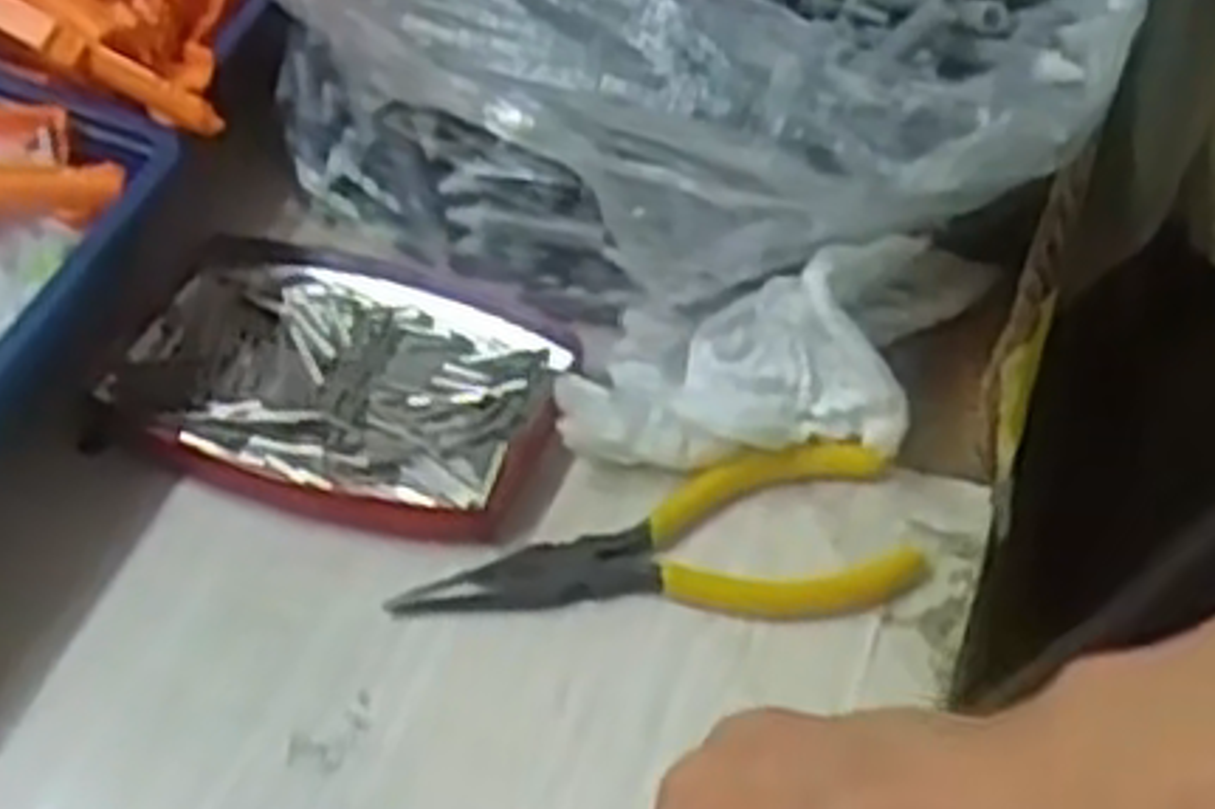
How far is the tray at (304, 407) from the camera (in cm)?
47.3
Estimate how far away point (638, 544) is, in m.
0.422
